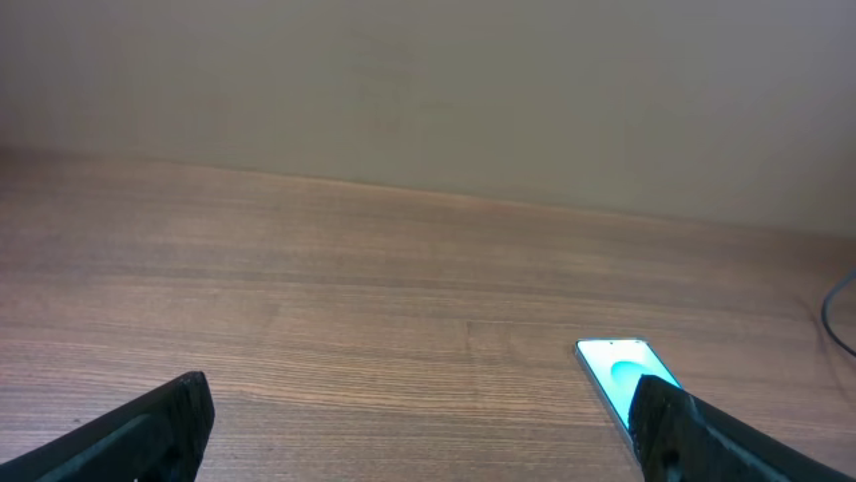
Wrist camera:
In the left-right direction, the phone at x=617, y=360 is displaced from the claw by 16 centimetres right.
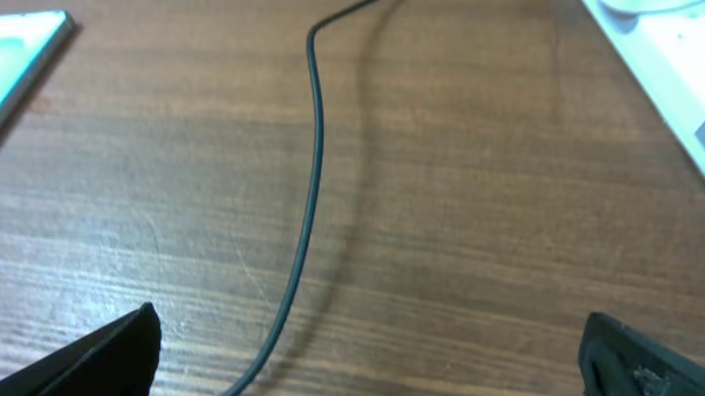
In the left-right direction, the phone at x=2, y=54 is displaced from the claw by 24 centimetres left.
